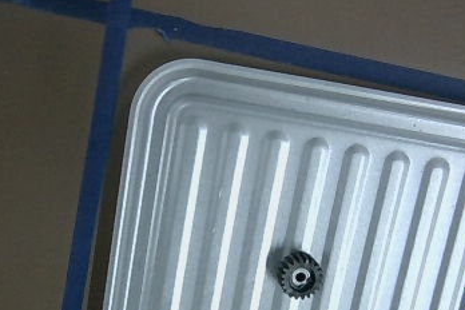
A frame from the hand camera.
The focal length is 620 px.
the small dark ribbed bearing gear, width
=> 2.3 centimetres
